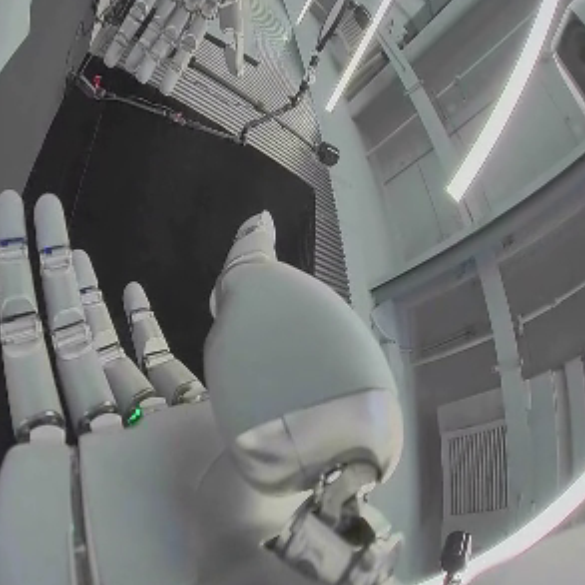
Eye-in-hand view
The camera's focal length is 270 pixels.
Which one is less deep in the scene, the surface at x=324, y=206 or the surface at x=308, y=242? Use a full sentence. The surface at x=324, y=206 and the surface at x=308, y=242 differ in depth, and the closer of them is the surface at x=308, y=242.
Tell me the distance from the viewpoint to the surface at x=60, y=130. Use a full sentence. Relative to the camera, the surface at x=60, y=130 sits at a depth of 58 cm.
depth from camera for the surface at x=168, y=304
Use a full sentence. The surface at x=168, y=304 lies at roughly 83 cm from the camera.
